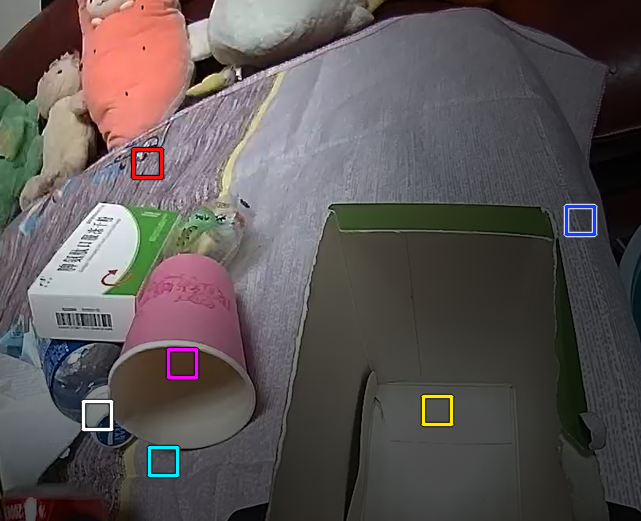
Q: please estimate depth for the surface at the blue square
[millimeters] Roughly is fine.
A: 227 mm
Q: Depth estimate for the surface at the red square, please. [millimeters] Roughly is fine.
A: 590 mm
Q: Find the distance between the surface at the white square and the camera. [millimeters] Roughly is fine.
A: 246 mm
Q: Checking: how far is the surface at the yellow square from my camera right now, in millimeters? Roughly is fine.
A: 169 mm
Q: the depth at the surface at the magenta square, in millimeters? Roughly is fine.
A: 228 mm
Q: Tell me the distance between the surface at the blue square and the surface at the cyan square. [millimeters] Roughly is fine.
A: 258 mm
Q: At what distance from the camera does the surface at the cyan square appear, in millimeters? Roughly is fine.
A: 243 mm
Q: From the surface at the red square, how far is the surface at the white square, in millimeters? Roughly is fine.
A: 412 mm
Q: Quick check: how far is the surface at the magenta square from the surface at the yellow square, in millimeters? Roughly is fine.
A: 125 mm
